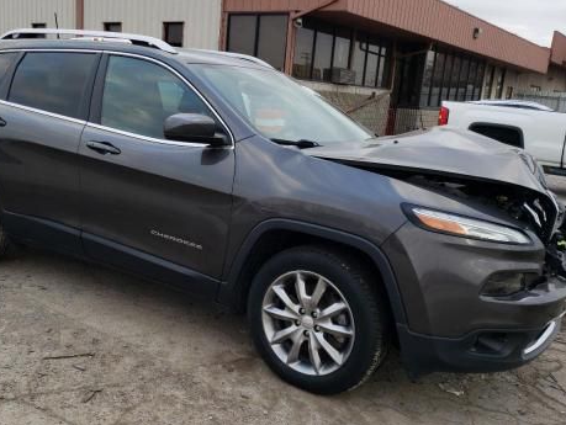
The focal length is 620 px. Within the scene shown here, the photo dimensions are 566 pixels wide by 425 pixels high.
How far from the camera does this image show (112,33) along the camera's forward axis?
4197 mm

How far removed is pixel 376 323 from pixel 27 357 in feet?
6.23

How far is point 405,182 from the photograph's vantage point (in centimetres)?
300

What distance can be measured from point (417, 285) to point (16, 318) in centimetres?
250

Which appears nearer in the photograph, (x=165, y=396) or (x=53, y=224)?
(x=165, y=396)

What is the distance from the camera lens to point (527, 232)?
2.97 metres

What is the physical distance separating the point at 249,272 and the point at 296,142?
0.77m

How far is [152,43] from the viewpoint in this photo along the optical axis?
3.89 metres

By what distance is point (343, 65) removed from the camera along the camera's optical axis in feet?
65.2

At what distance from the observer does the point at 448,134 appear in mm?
3960

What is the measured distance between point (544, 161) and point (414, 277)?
29.3ft

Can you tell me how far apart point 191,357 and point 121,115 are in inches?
59.8

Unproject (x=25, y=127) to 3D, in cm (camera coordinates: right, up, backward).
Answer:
(-172, 57, -405)

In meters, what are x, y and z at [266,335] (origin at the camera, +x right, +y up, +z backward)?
(-0.09, -0.66, -3.31)

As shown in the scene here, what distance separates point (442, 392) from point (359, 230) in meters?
1.17

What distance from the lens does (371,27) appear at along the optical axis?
64.1 ft

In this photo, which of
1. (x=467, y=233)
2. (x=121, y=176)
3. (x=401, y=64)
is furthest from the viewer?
(x=401, y=64)

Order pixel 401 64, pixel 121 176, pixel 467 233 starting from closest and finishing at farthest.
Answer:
pixel 467 233 → pixel 121 176 → pixel 401 64

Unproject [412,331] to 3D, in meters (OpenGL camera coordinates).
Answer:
(0.59, -0.55, -2.90)

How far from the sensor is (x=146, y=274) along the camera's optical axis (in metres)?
3.67

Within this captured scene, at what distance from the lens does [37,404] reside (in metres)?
2.90

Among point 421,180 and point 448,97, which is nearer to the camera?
point 421,180
